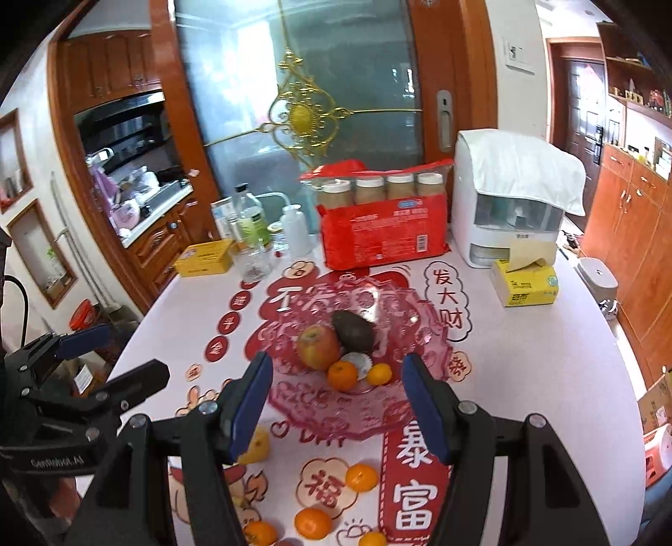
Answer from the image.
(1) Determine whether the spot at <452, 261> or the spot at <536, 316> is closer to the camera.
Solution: The spot at <536, 316>.
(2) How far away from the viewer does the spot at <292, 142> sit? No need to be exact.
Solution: About 0.58 meters.
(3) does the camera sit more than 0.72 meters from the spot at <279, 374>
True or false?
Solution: False.
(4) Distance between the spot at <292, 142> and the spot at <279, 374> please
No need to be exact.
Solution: About 0.56 meters.
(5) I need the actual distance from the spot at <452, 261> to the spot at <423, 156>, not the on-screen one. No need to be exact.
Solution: About 0.27 meters.
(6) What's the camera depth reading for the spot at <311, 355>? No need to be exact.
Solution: About 0.36 meters.
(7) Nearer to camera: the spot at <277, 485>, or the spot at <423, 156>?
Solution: The spot at <277, 485>.
